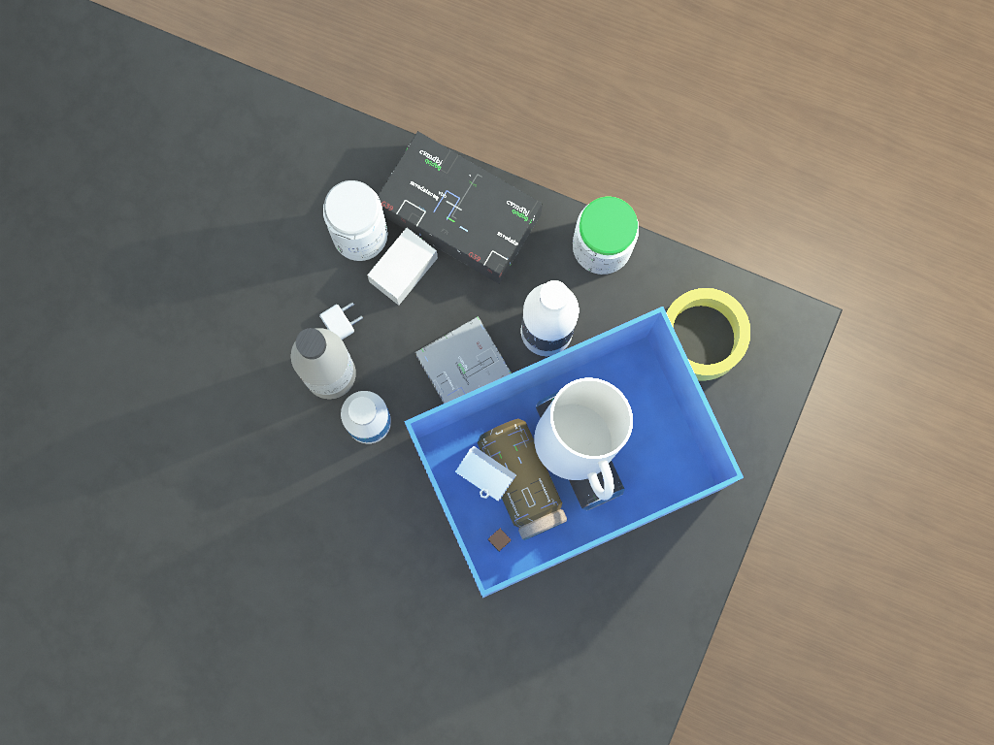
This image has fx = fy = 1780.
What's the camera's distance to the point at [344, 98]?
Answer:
approx. 289 centimeters
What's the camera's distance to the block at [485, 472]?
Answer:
approx. 195 centimeters
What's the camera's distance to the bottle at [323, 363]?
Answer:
approx. 187 centimeters
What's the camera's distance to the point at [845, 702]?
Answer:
approx. 276 centimeters
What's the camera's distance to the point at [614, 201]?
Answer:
approx. 196 centimeters
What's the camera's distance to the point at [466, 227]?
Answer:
approx. 201 centimeters
